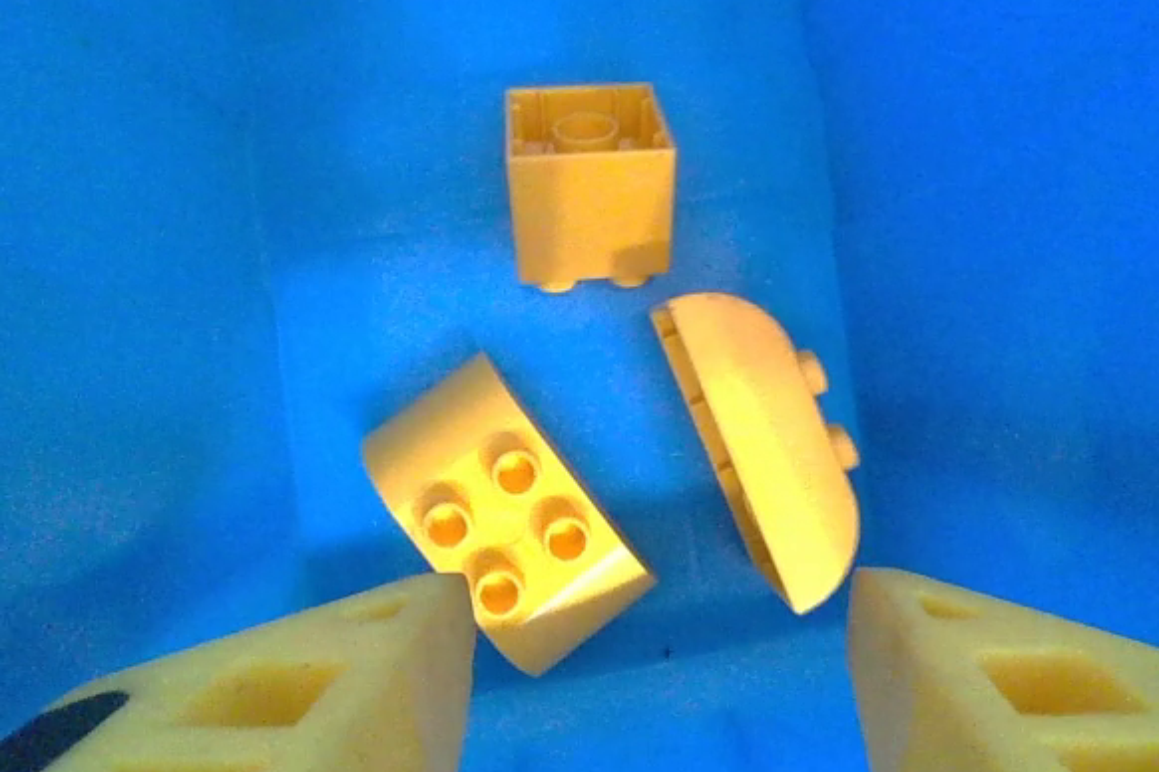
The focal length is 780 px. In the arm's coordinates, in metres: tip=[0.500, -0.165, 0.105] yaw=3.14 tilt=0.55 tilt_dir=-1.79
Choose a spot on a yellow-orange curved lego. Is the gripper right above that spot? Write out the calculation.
Yellow-orange curved lego: pixel (749, 390)
Where the gripper would land: (617, 528)
Offset right in the picture ≈ 0.023 m
Offset up in the picture ≈ 0.027 m
Picture right, in the arm's axes = (cos(yaw), sin(yaw)) = (cos(3.14), sin(3.14)) = (-1.000, 0.002)
Picture up, in the arm's axes = (-sin(yaw), cos(yaw)) = (-0.002, -1.000)
Move = offset right · picture right + offset up · picture up = 0.023 · (-1.000, 0.002) + 0.027 · (-0.002, -1.000) = (-0.023, -0.027) m
Target = tip + move = (0.500, -0.165) + (-0.023, -0.027) = (0.477, -0.192) m
Length of the move = √((-0.023)² + (-0.027)²) = 0.035 m
Lined up (within 0.02 m)? 0.035 ≥ 0.02, so no
